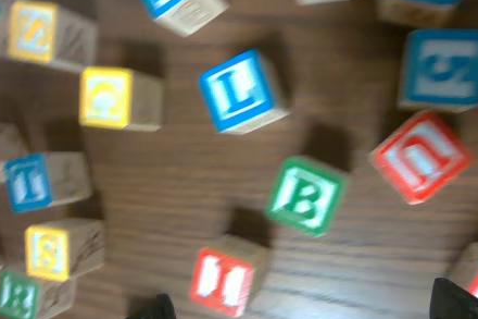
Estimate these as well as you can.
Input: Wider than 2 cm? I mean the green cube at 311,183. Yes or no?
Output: Yes
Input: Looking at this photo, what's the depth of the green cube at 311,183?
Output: 16.4 cm
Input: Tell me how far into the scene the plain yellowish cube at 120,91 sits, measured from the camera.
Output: 18.4 cm
